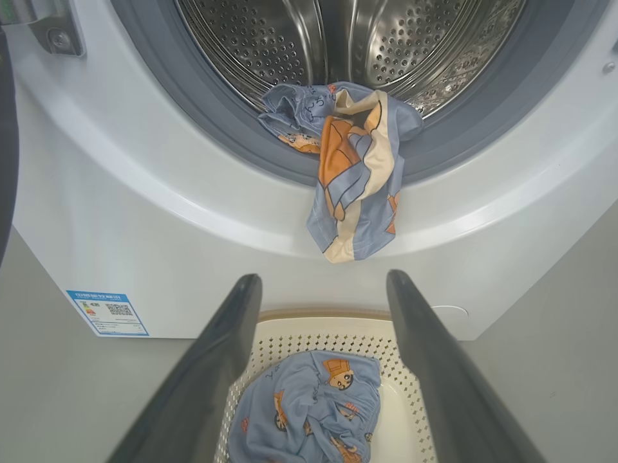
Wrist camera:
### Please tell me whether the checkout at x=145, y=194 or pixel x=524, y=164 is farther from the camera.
I can't see the checkout here.

